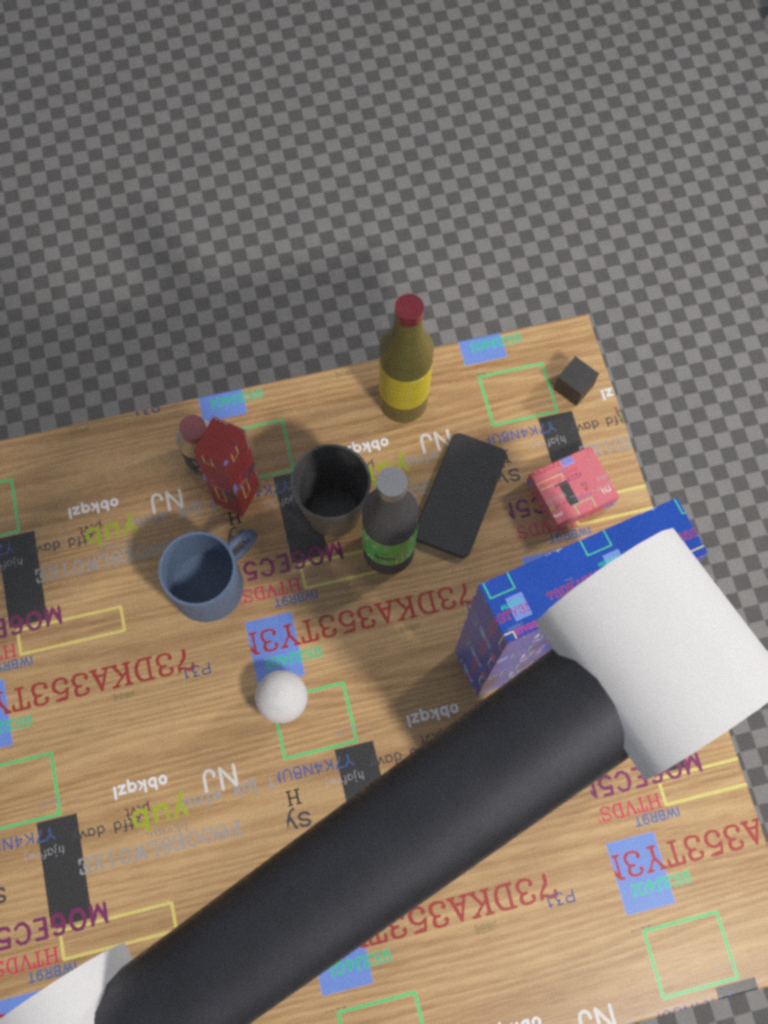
How far is the bottle at (405, 363) to the mug at (204, 574)?
Answer: 335 millimetres.
How much distance separates the camera from the mug at (204, 574)?
Answer: 1258 millimetres.
Give me the depth of the cup at (331, 488).
Answer: 1292 millimetres.
Depth of the bottle at (405, 363) from the viewer?
Answer: 1183 millimetres.
Of the spot at pixel (349, 1000) and the spot at pixel (454, 461), which one is farther from the camera?
Answer: The spot at pixel (454, 461).
Less than 250 millimetres from the camera: is that where the spot at pixel (436, 785) is? (yes/no)
Answer: No.
